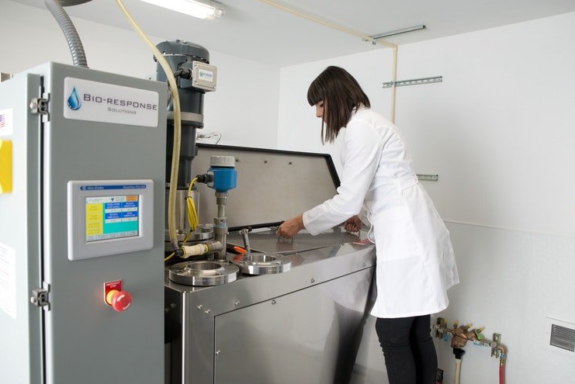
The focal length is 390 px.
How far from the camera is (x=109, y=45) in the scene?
2.53m

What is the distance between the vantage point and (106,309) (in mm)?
727

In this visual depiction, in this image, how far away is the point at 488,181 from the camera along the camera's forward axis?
6.66ft

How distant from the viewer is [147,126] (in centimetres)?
76

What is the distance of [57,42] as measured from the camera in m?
2.36

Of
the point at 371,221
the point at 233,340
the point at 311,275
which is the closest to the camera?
the point at 233,340

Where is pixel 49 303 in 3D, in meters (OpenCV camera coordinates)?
(-0.41, 0.19, 0.67)

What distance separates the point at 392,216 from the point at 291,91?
7.00 ft

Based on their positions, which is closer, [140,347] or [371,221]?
[140,347]

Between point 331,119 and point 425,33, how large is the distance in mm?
1145

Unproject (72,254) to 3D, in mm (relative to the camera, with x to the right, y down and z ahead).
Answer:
(-370, 108, 673)

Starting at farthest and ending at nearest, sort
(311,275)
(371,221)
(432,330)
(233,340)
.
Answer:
(432,330)
(371,221)
(311,275)
(233,340)

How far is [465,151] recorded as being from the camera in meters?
2.11

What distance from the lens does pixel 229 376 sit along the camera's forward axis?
3.20 feet

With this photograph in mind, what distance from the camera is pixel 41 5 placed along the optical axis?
2.24m

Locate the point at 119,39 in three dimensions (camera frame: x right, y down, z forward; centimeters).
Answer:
(-110, -101, 256)

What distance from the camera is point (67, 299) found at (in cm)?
68

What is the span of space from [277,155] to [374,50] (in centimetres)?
138

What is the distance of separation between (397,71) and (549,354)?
5.73 feet

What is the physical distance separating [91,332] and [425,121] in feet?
6.80

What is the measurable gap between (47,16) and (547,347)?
324cm

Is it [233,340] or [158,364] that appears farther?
[233,340]
